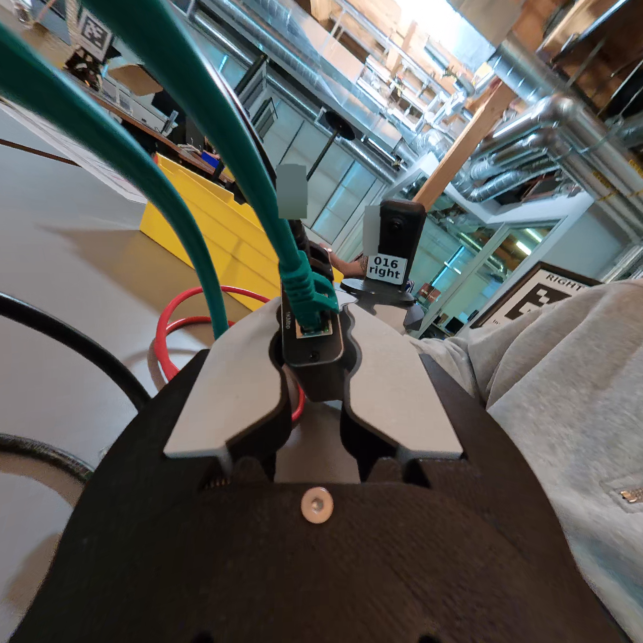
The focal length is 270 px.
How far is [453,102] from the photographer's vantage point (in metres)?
2.641

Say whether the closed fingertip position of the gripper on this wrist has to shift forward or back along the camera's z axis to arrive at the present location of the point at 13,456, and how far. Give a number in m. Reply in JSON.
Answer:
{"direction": "back", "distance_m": 0.035}

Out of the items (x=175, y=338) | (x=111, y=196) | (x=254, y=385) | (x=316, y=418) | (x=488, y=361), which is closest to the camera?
(x=254, y=385)

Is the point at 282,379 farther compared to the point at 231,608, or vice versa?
the point at 282,379

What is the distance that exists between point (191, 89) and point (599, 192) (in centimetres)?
334.8

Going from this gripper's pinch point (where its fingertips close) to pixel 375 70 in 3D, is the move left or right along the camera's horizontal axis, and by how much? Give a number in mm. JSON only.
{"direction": "right", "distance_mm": 743}

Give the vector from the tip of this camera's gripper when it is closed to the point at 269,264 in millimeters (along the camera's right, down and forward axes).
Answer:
(-66, -64, 206)

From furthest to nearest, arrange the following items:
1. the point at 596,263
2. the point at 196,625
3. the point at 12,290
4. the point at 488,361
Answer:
the point at 596,263, the point at 488,361, the point at 12,290, the point at 196,625

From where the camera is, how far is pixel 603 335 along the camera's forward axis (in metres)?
0.284

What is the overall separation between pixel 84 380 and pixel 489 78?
352.1cm

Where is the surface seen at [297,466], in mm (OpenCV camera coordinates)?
(-17, 106, 196)

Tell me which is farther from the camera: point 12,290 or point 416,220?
point 416,220

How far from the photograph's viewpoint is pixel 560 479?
23.3cm

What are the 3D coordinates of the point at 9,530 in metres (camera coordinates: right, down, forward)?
(-0.108, 0.072, 0.093)

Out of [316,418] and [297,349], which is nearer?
[297,349]

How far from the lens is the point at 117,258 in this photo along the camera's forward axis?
280mm

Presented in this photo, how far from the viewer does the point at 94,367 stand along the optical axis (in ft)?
0.538

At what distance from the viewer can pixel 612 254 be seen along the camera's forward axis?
2.628m

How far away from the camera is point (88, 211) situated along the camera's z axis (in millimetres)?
330

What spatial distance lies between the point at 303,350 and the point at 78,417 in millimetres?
130

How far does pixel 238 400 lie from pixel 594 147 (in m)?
3.016

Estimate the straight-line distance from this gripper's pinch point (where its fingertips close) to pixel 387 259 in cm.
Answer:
15.3

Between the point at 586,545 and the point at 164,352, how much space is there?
0.337 metres

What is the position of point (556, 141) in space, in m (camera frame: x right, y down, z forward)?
(1.856, -1.422, 2.131)

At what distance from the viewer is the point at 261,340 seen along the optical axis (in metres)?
0.098

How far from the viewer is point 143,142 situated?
7.599 feet

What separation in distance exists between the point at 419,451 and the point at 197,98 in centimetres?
8.0
